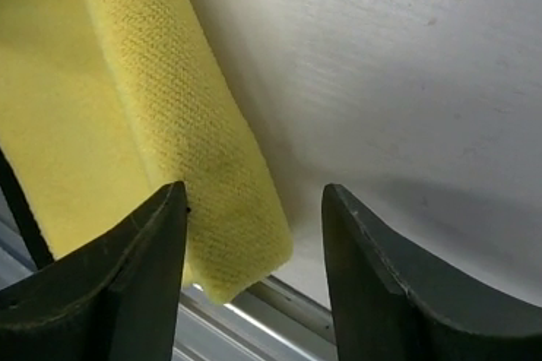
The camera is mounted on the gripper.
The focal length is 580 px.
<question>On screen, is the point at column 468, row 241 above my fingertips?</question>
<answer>No.</answer>
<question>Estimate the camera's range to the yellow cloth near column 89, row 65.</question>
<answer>18.8 cm.</answer>
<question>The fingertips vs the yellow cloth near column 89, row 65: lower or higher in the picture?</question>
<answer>Lower.</answer>
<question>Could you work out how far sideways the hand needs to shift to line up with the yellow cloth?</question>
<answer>5.4 cm to the left.</answer>
